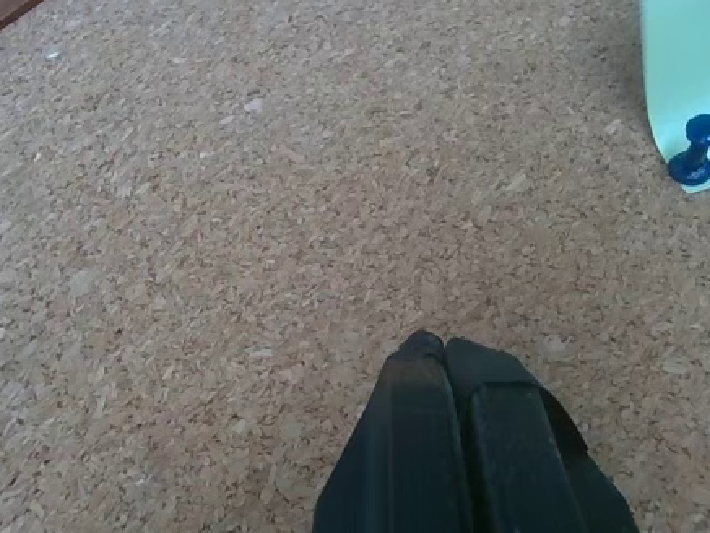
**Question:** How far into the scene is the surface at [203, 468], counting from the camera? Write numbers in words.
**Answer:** Ten centimetres

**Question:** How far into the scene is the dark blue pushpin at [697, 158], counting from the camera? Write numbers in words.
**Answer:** Twelve centimetres

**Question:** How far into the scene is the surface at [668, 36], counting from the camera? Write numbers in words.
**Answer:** Twelve centimetres

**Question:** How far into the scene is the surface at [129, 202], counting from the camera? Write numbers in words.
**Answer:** Fourteen centimetres

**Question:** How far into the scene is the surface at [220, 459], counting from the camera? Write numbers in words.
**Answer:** Ten centimetres

